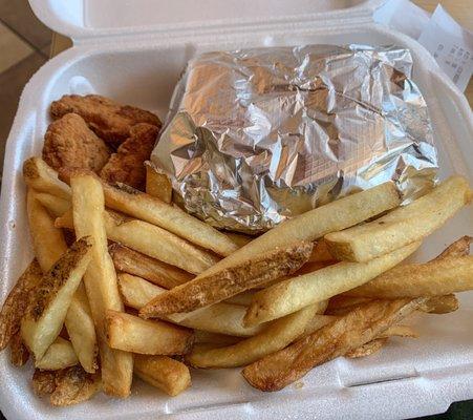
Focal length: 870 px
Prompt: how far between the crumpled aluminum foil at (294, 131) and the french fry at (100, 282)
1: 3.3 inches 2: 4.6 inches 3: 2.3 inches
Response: 2

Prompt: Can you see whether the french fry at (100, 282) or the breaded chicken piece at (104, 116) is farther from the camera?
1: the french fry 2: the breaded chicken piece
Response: 2

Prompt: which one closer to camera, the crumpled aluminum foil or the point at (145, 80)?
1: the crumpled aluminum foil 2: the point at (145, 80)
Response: 1

